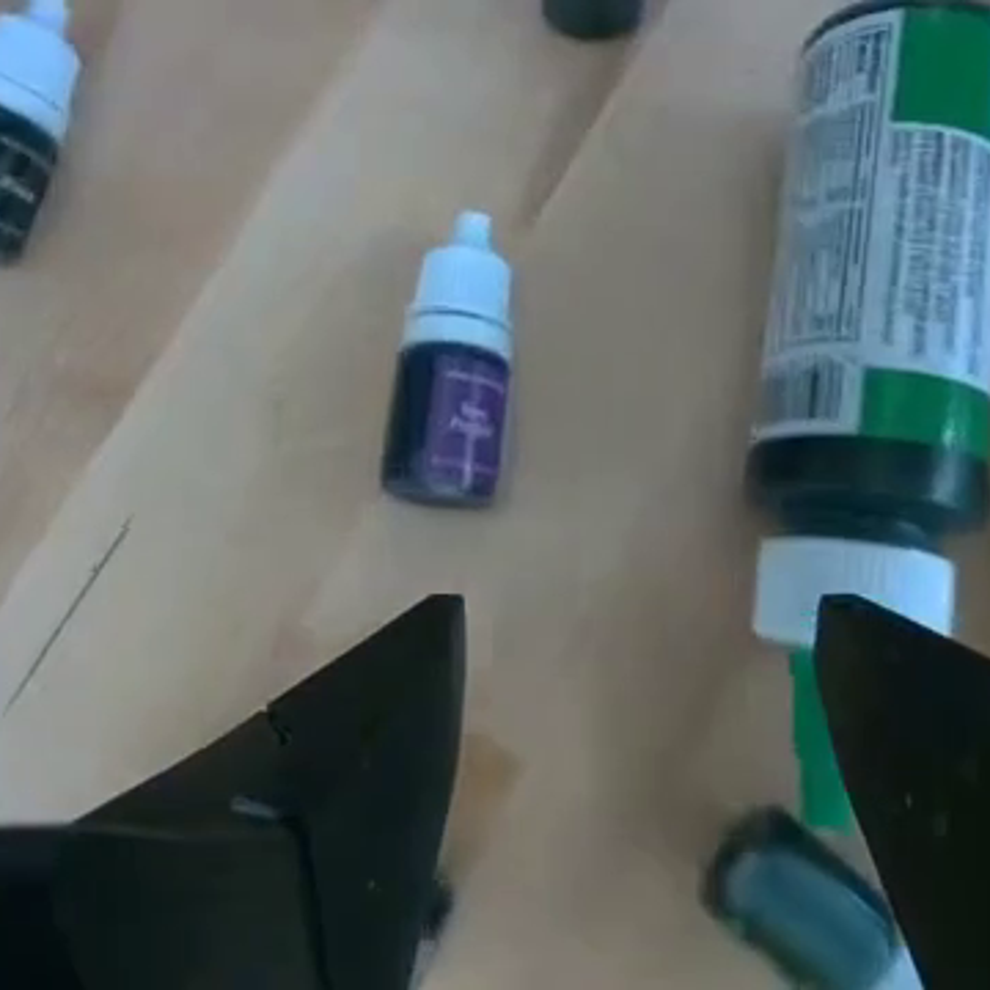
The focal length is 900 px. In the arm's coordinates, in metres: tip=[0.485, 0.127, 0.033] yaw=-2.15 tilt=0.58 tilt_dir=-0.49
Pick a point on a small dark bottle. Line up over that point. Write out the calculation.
Small dark bottle: at (801, 895)
Spot straight below the gripper: (654, 658)
Error right in the picture: about 0.019 m
Error up in the picture: about -0.033 m
Picture right, in the arm's axes = (cos(yaw), sin(yaw)) = (cos(-2.15), sin(-2.15)) = (-0.547, -0.837)
Picture up, in the arm's axes = (-sin(yaw), cos(yaw)) = (0.837, -0.547)
Move = error right * picture right + error up * picture up = 0.019 * (-0.547, -0.837) + (-0.033) * (0.837, -0.547) = (-0.038, 0.002) m
Target = tip + move = (0.485, 0.127) + (-0.038, 0.002) = (0.447, 0.129) m
Length of the move = sqrt((-0.038)^2 + 0.002^2) = 0.038 m
Lined up to begin with (within 0.02 m)? 0.038 >= 0.02, so no
